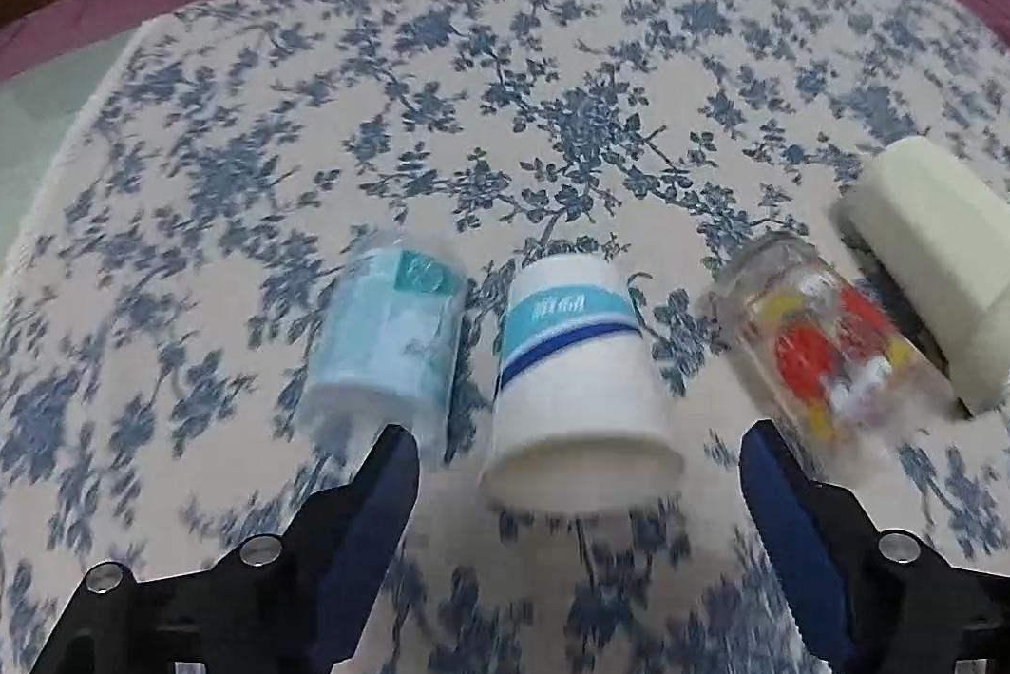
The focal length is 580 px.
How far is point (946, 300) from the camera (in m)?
0.235
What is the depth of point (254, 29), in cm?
42.8
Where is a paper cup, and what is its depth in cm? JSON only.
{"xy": [578, 388], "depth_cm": 18.5}
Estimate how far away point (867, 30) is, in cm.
48.9
